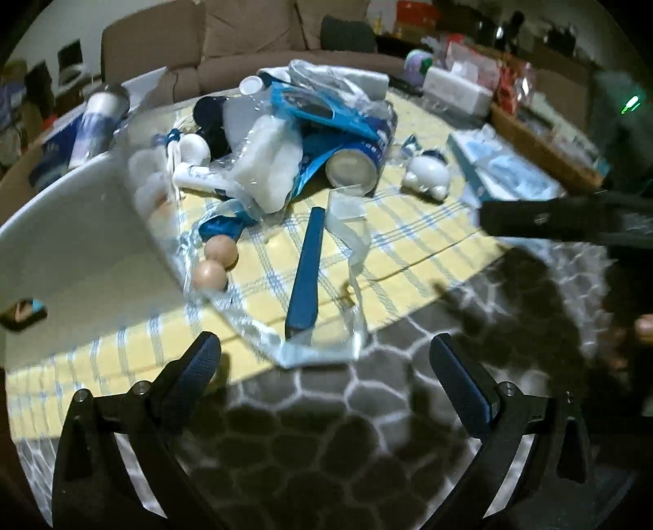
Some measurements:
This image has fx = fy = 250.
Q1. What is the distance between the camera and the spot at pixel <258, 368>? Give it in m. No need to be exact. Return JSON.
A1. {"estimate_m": 0.13}

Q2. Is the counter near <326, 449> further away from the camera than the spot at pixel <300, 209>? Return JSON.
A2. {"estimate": false}

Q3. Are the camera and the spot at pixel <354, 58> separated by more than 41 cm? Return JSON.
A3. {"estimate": true}

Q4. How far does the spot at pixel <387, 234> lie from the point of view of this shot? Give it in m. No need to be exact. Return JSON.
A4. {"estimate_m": 0.20}

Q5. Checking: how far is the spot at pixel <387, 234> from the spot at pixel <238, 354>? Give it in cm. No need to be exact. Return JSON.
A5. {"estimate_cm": 14}

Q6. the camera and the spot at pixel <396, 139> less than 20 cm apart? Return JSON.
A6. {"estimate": false}

